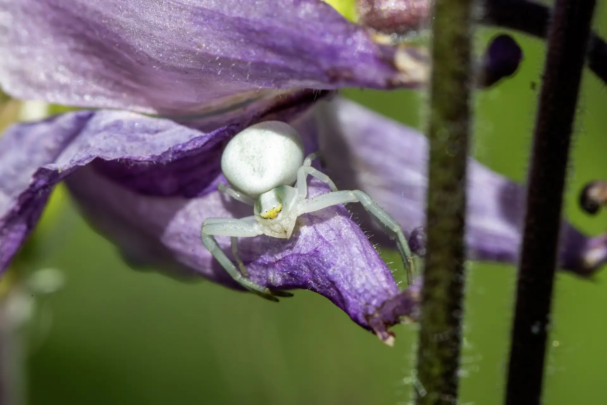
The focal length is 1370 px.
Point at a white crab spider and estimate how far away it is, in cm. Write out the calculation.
Pixel: (277, 197)
Edge pixels: (219, 184), (401, 232)
Size in the image = √((401 − 219)² + (232 − 184)²) = 188 px
Actual size ≈ 1.2 cm
Distance = focal length × actual size / size in the image = 1370 × 1.2 / 188 = 8.7 cm
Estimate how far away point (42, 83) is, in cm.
9.7
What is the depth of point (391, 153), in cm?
10.6
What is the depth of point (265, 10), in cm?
8.6
